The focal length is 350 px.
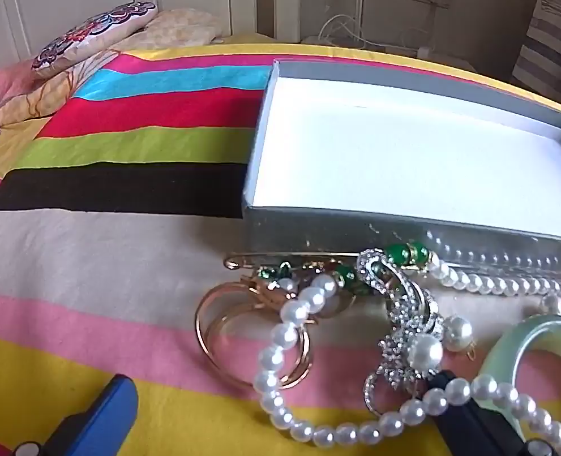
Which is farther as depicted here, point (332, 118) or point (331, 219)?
point (332, 118)

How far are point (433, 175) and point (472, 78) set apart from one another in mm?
252

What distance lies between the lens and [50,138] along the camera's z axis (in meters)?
0.245

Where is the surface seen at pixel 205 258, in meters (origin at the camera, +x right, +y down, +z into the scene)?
(-0.033, 0.013, 0.150)

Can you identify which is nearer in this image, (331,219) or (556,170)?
(331,219)

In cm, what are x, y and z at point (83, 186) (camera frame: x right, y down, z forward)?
(-12.2, -3.0, 19.4)

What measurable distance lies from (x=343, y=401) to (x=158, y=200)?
135 mm

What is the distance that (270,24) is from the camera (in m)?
0.926

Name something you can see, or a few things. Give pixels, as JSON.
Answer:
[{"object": "pearl necklace", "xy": [271, 357]}]

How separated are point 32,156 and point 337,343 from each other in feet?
0.878

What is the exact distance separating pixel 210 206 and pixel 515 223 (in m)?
0.166

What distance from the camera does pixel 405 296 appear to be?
10.0 centimetres

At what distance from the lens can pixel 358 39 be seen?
0.847 metres

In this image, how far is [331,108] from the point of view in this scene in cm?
24.3

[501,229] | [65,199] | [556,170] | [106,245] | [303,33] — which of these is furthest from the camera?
[303,33]

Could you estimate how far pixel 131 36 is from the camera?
28.49 inches

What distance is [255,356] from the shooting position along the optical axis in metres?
0.117

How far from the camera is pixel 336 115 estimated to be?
234mm
